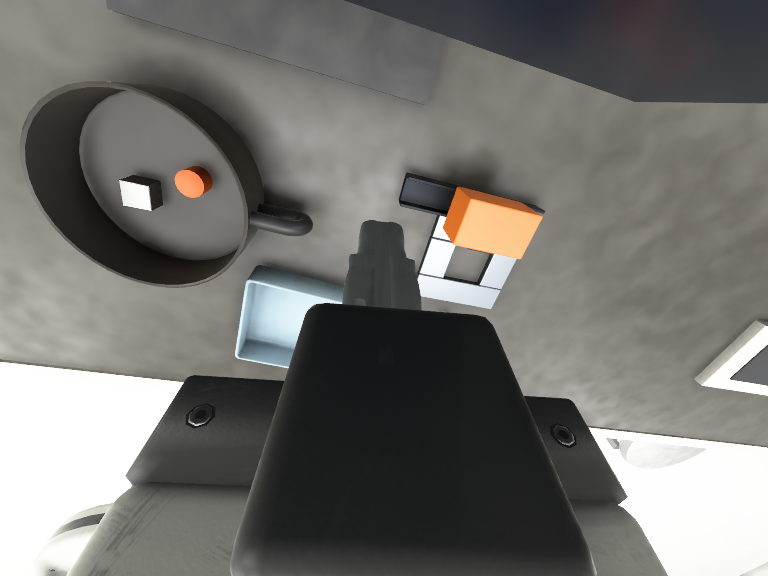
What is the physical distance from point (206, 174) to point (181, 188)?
0.031 meters

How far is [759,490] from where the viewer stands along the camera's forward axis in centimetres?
285.3

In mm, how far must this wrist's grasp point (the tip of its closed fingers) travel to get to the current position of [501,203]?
200

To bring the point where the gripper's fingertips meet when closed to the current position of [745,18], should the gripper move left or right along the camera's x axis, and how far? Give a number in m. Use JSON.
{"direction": "right", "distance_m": 0.083}

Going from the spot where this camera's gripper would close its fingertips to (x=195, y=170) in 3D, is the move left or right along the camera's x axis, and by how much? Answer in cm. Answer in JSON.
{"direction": "left", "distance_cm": 20.5}

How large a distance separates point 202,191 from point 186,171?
0.93 inches

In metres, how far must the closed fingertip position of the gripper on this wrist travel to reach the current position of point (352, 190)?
0.242

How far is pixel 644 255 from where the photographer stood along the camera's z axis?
1.523ft

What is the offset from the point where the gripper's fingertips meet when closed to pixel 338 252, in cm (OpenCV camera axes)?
(-6.1, -2.1, 26.2)

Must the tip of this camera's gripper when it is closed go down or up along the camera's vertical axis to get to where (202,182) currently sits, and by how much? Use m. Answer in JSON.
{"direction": "up", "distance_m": 0.088}

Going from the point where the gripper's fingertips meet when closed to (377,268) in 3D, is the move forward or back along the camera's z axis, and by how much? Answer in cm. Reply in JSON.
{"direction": "back", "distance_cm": 4.4}

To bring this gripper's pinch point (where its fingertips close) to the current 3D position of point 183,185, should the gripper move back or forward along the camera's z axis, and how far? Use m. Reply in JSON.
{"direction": "forward", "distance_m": 0.173}

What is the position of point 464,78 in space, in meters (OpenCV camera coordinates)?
(0.086, -0.224, 0.334)

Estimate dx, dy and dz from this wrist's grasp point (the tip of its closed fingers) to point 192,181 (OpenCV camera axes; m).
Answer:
(-0.205, -0.087, 0.171)

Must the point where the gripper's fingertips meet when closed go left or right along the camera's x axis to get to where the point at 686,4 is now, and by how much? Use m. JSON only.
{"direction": "right", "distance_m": 0.071}

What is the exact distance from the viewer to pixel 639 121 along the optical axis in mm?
368

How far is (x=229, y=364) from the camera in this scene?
1.704 feet

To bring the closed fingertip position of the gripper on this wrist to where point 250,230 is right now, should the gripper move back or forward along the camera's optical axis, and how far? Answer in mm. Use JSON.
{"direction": "forward", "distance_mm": 179}

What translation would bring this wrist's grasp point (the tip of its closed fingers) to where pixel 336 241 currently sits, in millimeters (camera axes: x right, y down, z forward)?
(-62, -35, 253)

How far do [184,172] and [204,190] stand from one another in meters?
0.025
